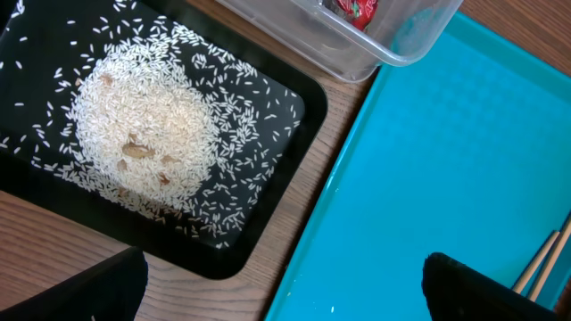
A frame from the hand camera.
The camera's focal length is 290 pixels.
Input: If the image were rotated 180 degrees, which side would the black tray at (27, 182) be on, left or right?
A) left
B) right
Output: B) right
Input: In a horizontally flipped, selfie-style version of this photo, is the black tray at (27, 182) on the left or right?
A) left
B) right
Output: B) right
